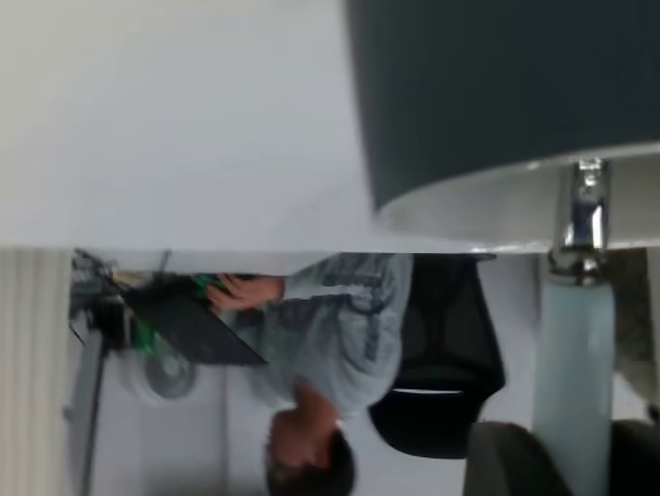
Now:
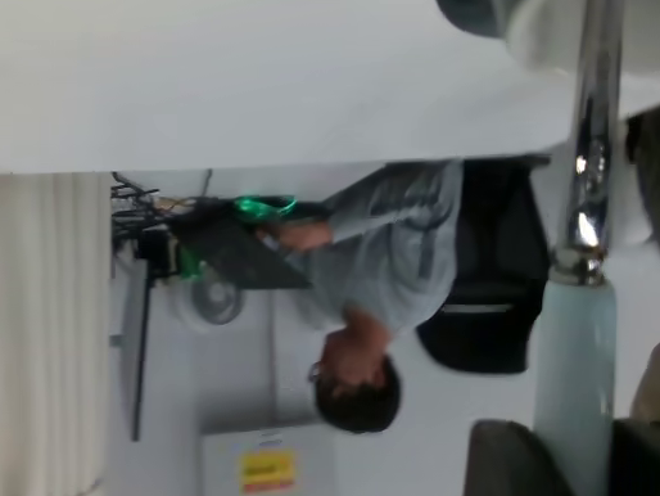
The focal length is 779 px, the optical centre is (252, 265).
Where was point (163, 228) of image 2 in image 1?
[119, 299]
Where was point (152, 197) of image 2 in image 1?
[110, 270]
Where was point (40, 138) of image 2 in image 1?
[8, 216]
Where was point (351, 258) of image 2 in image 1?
[302, 335]
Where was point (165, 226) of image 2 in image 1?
[120, 298]
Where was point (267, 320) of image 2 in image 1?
[221, 396]
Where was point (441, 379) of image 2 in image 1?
[392, 460]
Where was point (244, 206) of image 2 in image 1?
[201, 282]
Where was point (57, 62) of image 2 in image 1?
[31, 152]
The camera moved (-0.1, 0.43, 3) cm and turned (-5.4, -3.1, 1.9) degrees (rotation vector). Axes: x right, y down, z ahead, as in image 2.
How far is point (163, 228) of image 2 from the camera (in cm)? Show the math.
In image 1: (119, 299)
Lens distortion: small
With the camera's turn undone = (119, 299) rotated by (5.4, 3.1, -1.9) degrees = (162, 229)
Parallax in x = 162 − 163 = -1 px, too small to triangulate
Depth ≈ 230.1 cm
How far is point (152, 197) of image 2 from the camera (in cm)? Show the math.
In image 1: (110, 270)
Lens distortion: small
With the camera's turn undone = (110, 270) rotated by (5.4, 3.1, -1.9) degrees = (152, 201)
Parallax in y = 201 − 197 = 4 px, too small to triangulate
Depth ≈ 165.0 cm
